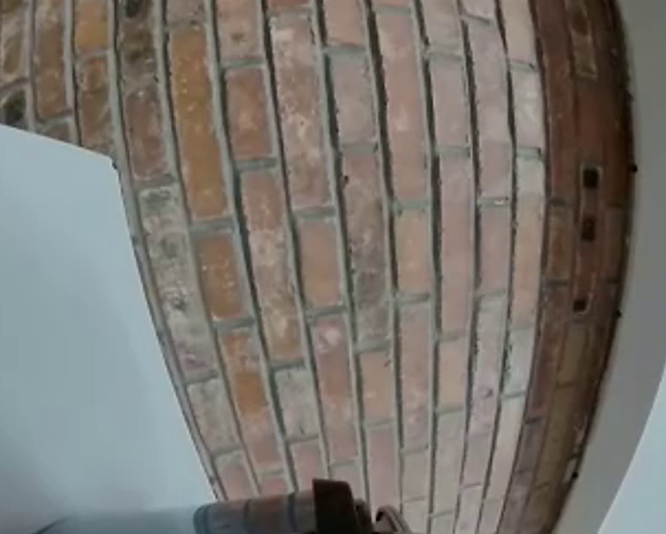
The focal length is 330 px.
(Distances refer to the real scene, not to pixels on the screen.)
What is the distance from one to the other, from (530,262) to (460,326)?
0.140 meters

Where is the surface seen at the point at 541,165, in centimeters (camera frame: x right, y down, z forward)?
(28.0, -15.4, 42.6)

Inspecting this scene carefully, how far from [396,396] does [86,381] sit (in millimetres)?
377

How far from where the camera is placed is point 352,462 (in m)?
0.444

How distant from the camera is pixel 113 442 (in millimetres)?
235

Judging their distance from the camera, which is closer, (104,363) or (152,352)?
(104,363)

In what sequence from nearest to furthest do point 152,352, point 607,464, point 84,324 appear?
point 84,324, point 152,352, point 607,464

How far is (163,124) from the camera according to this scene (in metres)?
0.364

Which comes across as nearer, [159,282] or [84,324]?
[84,324]

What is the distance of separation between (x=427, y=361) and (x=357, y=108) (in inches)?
13.12

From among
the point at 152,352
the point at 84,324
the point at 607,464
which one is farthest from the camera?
the point at 607,464

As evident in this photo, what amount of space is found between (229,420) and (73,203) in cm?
32.0

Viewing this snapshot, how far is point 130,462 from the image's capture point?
25.0 centimetres

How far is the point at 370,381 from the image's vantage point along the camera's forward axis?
43.1 centimetres

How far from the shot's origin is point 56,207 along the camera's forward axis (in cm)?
23.9

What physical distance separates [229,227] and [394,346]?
0.254 m

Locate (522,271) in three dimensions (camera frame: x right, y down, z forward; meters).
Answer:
(0.266, -0.005, 0.440)

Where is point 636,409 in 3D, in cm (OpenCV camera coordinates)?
(47.7, 18.8, 37.0)

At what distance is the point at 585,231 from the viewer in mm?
444

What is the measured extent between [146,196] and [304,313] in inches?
9.07

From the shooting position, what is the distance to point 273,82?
0.375 meters

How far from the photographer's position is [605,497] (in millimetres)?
386
